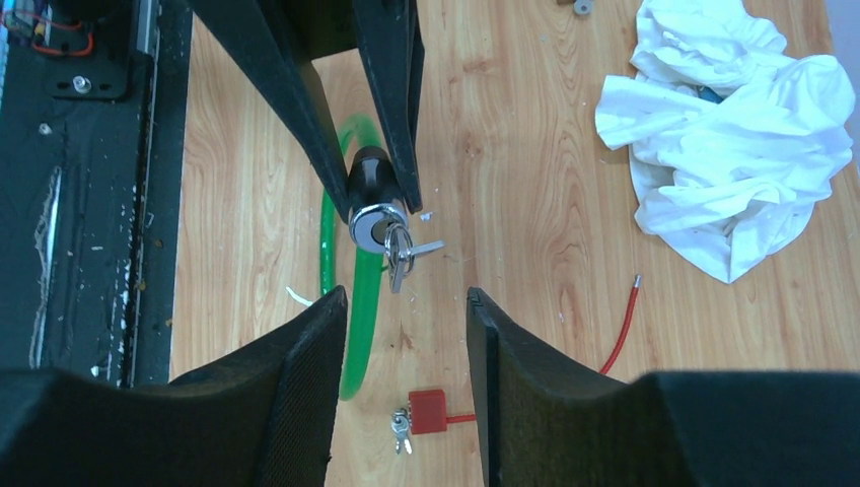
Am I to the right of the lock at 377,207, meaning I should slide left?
Yes
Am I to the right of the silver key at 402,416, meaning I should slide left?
Yes
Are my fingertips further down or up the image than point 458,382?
Up
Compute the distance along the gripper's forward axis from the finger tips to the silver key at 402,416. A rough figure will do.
5 cm
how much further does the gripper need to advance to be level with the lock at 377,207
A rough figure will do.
3 cm
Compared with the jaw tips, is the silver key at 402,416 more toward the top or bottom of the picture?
Bottom
